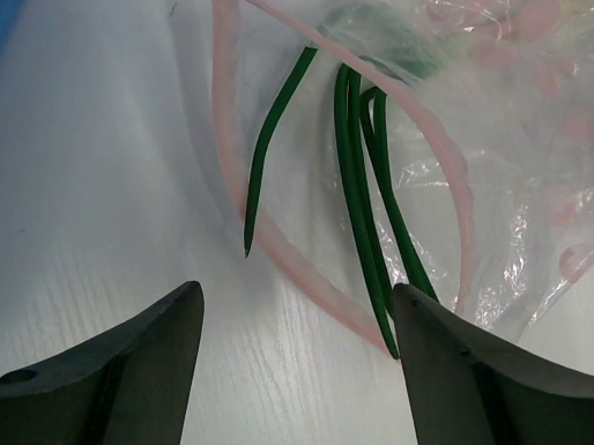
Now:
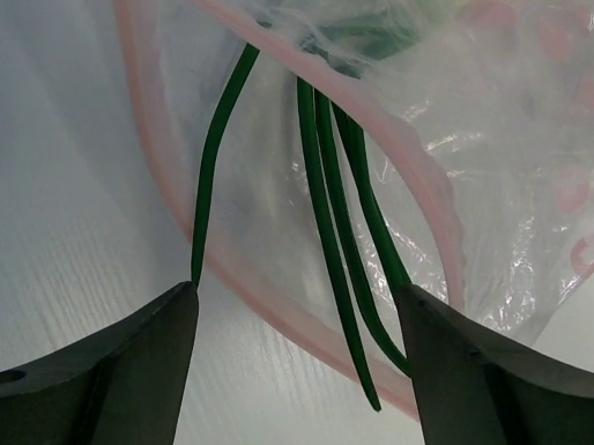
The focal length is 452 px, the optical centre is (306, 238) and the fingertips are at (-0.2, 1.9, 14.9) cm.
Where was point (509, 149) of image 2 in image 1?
[508, 166]
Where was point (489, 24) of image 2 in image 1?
[493, 64]
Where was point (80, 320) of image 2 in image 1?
[141, 303]
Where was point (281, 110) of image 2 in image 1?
[318, 122]
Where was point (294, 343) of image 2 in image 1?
[326, 315]
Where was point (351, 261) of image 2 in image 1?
[375, 249]
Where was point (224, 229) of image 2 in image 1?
[269, 213]
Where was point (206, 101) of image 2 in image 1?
[261, 106]
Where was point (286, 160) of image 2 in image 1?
[319, 163]
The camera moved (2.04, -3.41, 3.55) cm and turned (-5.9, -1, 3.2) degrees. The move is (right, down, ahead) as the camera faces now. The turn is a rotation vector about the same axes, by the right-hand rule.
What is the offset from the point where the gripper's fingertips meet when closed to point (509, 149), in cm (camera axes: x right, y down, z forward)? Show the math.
Match in image 1: (508, 166)
Lens distortion: small
Without the rotation = (508, 166) rotated by (5.9, 1, -3.2) degrees = (517, 105)
Disparity in y = 105 - 149 = -44 px
Pixels from centre = 105 - 238 = -133 px
Depth = (focal length × move down - pixels from centre × move ahead) / disparity = (452 × (-3.41) - (-133) × 3.55) / (-44) = (-1541.32 - (-472.15)) / (-44) = -1069.17 / (-44) = 24.3 cm
Right of the camera = (x - centre x) × depth / focal length = (509 - 306) × 24.3 / 452 = 10.9 cm
Down from the camera = (y - centre y) × depth / focal length = (149 - 238) × 24.3 / 452 = -4.8 cm
From the fingertips = (right, down, depth) - fingertips = (10.9, -4.8, 24.3) - (-0.2, 1.9, 14.9) = (11.1, -6.7, 9.4) cm
Between the fingers? no
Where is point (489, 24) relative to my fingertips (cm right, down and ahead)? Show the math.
Match in image 1: (493, 64)
Lens distortion: small
Without the rotation = (493, 64) rotated by (5.9, 1, -3.2) degrees = (500, -5)
Disparity in y = -5 - 24 = -29 px
Pixels from centre = -5 - 238 = -243 px
Depth = (focal length × move down - pixels from centre × move ahead) / disparity = (452 × (-3.41) - (-243) × 3.55) / (-29) = (-1541.32 - (-862.65)) / (-29) = -678.67 / (-29) = 23.4 cm
Right of the camera ≈ 9.5 cm
Down from the camera ≈ -11.2 cm
From the fingertips = (right, down, depth) - fingertips = (9.5, -11.2, 23.4) - (-0.2, 1.9, 14.9) = (9.7, -13.1, 8.5) cm
Between the fingers? no
